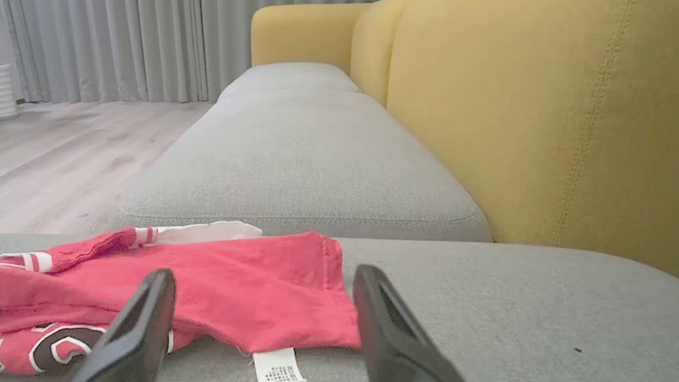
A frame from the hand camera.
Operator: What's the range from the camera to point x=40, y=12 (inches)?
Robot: 132.8 inches
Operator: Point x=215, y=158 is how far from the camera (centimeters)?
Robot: 73.5 centimeters
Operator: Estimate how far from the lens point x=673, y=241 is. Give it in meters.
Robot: 0.595 meters
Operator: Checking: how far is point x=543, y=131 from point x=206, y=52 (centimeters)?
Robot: 341.0 centimeters
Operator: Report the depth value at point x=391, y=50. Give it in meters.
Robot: 1.602 meters
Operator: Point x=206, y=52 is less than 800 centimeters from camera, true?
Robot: yes
